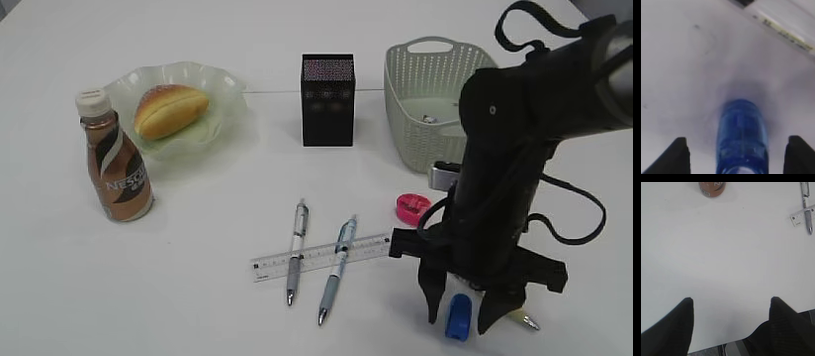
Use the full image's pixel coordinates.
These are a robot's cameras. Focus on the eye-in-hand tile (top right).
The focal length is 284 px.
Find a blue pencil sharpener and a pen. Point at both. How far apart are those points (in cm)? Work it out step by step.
Blue pencil sharpener: pixel (741, 152), depth ≈ 9.9 cm
Pen: pixel (807, 39), depth ≈ 10.4 cm
Difference across the image ≈ 4.7 cm
Depth difference = 10.4 − 9.9 = 0.5 cm
Distance = √(difference across the image² + depth difference²) = √(4.7² + 0.5²) = 4.7 cm
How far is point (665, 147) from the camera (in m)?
0.140
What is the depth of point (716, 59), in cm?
11.8
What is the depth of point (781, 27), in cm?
10.3
